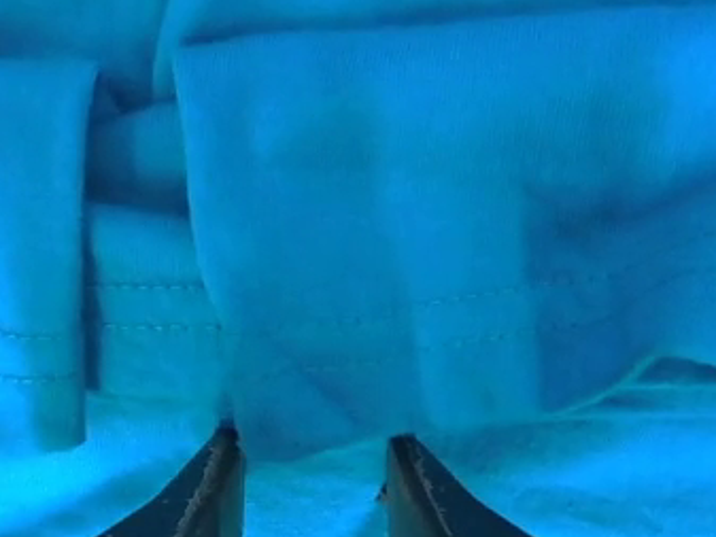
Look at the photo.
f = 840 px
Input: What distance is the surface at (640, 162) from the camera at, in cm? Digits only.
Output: 12.5
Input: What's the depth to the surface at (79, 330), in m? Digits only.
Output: 0.128
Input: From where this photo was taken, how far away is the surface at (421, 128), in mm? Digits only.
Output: 125
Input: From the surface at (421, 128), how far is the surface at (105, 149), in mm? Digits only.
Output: 49
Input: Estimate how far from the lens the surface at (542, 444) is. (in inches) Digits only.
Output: 5.7
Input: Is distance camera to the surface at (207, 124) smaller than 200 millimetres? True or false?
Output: True.
